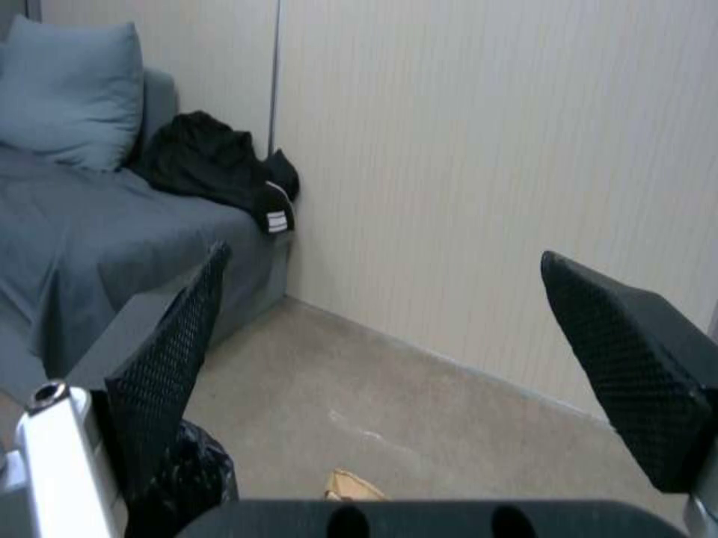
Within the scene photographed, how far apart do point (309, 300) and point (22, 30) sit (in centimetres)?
126.9

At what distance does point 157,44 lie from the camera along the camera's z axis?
1.38 metres

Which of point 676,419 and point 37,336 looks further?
point 37,336

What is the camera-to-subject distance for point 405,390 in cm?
100.8

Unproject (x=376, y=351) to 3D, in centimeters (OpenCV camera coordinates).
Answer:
(5.0, 18.7, 116.2)

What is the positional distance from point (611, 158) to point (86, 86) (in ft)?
5.11

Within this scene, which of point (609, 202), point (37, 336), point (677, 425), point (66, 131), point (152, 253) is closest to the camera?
point (677, 425)

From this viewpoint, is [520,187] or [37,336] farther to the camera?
[520,187]

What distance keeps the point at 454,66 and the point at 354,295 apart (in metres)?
0.61

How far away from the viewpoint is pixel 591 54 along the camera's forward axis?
912mm

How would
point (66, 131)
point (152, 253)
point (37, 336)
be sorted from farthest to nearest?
point (66, 131) > point (152, 253) > point (37, 336)

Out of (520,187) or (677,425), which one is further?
(520,187)

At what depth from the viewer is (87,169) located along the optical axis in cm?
114.0

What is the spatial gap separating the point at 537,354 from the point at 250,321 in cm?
87.2

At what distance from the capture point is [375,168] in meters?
1.16

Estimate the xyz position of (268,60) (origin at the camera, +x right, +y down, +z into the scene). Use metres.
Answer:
(-0.305, -0.528, 1.221)

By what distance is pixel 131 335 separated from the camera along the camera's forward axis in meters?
0.08

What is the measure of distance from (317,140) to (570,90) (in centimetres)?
73.2

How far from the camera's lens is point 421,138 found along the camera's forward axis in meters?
1.09

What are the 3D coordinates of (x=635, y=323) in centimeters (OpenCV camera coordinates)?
(6.1, 0.8, 8.2)

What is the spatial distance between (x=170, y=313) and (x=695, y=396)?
110 millimetres

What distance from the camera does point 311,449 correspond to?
782 mm

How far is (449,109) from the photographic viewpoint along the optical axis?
3.455 ft
